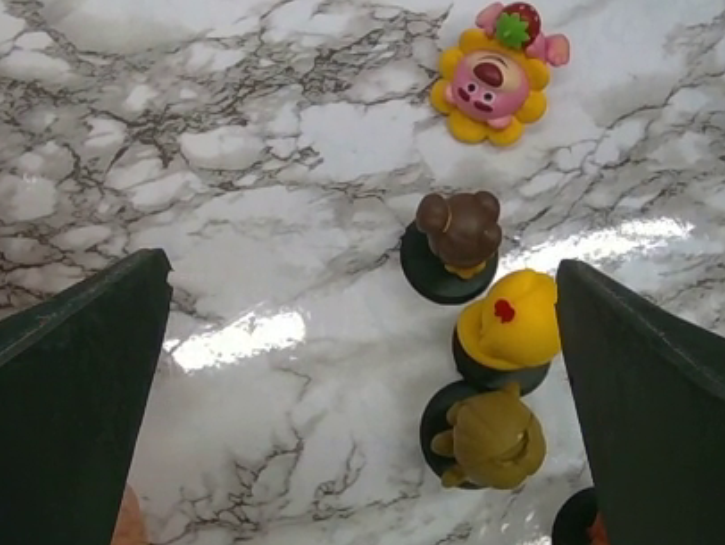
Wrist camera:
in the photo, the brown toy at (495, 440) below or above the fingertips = below
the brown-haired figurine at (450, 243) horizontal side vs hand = right
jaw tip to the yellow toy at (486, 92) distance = 20.1 cm
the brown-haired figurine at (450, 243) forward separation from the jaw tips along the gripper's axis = 8.6 cm
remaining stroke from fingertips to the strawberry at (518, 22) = 18.2 cm
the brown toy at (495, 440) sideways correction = 4.7 cm right
